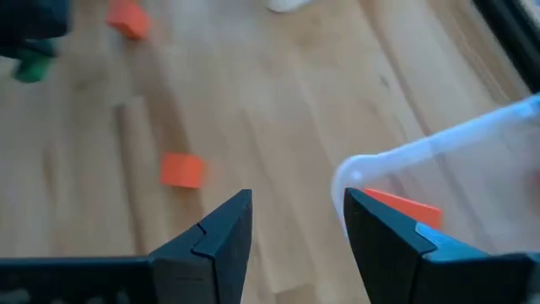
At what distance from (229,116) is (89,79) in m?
0.203

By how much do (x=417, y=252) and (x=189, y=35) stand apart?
1.138 feet

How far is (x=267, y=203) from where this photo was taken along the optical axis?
27.1 centimetres

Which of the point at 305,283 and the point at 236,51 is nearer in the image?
the point at 305,283

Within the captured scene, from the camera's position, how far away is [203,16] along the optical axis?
0.335 m

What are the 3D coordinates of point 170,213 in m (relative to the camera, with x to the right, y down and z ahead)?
(-0.110, 0.064, 0.288)

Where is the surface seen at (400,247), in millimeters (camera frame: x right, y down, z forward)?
(31, 23, 67)

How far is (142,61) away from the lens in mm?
339

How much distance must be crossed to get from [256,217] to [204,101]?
14.1 centimetres

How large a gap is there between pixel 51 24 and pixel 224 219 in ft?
0.860

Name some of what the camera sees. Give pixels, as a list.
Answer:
- clear bin (456, 182)

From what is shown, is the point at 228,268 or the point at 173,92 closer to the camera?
the point at 228,268

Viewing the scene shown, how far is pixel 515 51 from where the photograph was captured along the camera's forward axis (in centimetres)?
25.2

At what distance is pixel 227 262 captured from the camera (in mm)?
69

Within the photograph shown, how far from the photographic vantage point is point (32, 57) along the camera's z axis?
295 millimetres

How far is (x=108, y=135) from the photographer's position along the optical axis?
0.325 m

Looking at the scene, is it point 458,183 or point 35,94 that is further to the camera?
point 35,94

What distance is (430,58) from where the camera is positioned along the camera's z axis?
0.271 metres
